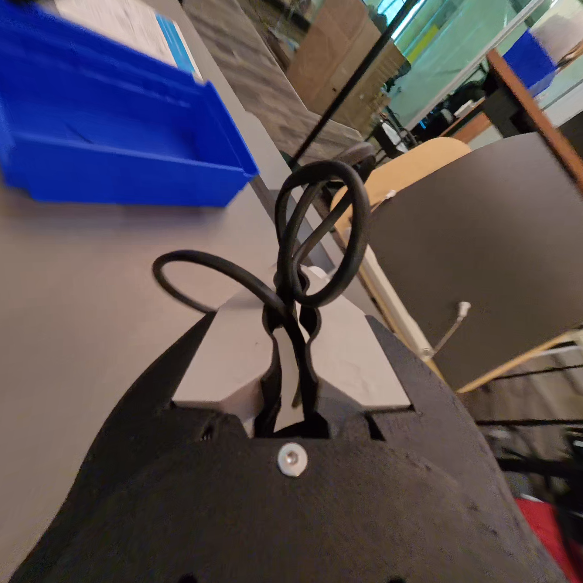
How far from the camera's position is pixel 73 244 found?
29.5 cm

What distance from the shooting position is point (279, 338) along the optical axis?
0.414 metres

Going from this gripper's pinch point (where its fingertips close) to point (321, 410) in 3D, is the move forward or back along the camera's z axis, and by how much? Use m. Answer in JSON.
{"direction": "back", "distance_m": 0.078}

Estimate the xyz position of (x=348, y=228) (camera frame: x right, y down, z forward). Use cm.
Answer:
(8.6, -9.4, 36.6)

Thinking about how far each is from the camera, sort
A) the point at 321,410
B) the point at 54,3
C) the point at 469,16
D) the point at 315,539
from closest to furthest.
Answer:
the point at 315,539 < the point at 321,410 < the point at 54,3 < the point at 469,16

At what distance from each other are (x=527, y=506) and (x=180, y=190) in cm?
295.2

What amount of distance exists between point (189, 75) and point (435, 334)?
57.3cm

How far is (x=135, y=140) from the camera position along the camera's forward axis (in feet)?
1.362

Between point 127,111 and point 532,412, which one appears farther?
point 532,412

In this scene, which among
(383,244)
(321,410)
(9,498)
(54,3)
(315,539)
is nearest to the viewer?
(315,539)

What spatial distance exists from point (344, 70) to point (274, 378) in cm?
361.1

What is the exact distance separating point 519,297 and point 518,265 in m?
0.047

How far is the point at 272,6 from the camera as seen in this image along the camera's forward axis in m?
3.915

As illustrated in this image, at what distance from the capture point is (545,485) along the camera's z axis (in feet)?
7.004

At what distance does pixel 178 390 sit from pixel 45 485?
0.261 meters

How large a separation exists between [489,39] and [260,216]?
14.482ft

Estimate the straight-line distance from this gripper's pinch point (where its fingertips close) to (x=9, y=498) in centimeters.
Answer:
28.6

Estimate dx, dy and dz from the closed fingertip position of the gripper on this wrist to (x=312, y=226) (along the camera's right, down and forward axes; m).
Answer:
(0.054, -0.151, 0.472)

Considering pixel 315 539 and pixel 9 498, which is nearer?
pixel 315 539

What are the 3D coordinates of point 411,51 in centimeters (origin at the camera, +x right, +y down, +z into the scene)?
(177.2, -352.8, 359.9)

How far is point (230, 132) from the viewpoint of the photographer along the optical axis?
433mm

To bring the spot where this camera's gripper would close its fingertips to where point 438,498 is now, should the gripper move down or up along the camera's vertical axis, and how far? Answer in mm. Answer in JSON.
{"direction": "down", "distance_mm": 53}

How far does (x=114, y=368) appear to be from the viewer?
26.6 centimetres

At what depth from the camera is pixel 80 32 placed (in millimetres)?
319

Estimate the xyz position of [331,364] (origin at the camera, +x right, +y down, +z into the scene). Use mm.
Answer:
(12, 22, 74)

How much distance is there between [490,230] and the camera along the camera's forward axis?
36.1 cm
